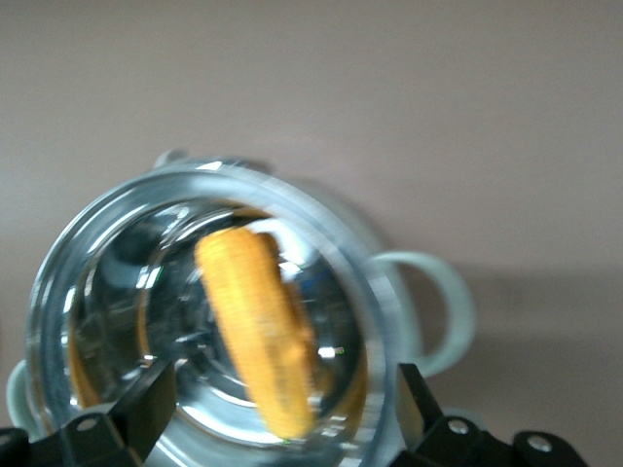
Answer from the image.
Tell me the distance from the viewpoint to the corn at (258, 326). I need it in centimetres.
24.3 cm

Of the two, the pot at (379, 301) and pixel (469, 360), which one is farther back?
pixel (469, 360)

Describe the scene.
A shiny pot with pale handles sits on a plain greyish-beige surface, with a yellow ear of corn inside it. Two dark gripper fingers reach in from the bottom edge of the photo.

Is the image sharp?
No, it's blurry.

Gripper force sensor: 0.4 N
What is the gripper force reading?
The gripper force sensor reads 0.4 N.

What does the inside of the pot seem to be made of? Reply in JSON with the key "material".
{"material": "metal"}

